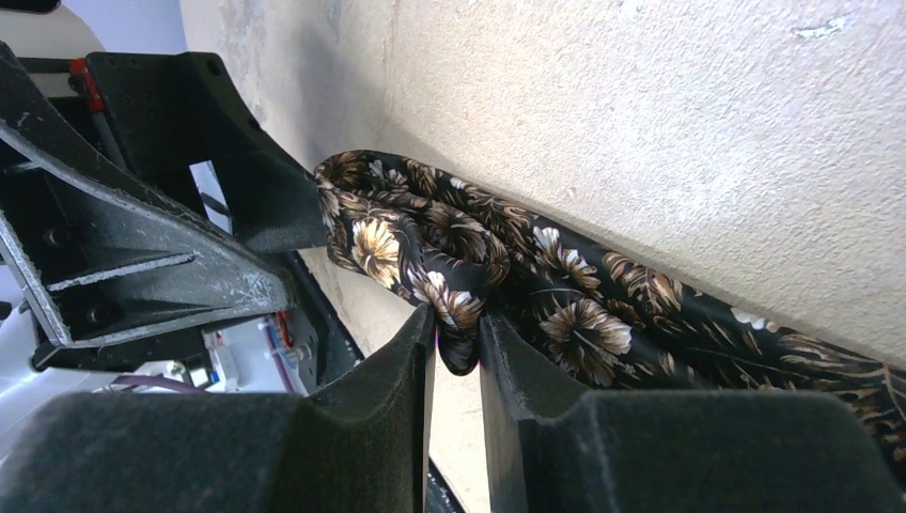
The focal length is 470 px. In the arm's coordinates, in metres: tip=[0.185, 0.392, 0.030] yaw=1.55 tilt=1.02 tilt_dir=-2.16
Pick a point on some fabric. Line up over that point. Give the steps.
Fabric: pixel (464, 251)
Spot straight below the gripper: (502, 295)
Gap right in the picture: about 0.000 m
Gap up in the picture: about 0.020 m
Picture right, in the arm's axes = (cos(yaw), sin(yaw)) = (cos(1.55), sin(1.55)) = (0.021, 1.000)
Picture up, in the arm's axes = (-sin(yaw), cos(yaw)) = (-1.000, 0.021)
Move = gap right * picture right + gap up * picture up = 0.000 * (0.021, 1.000) + 0.020 * (-1.000, 0.021) = (-0.020, 0.000) m
New position = tip + move = (0.185, 0.392) + (-0.020, 0.000) = (0.165, 0.392) m
Length of the move = sqrt((-0.020)^2 + 0.000^2) = 0.02000 m
Lined up already (within 0.02 m)? 0.02000 >= 0.02, so no
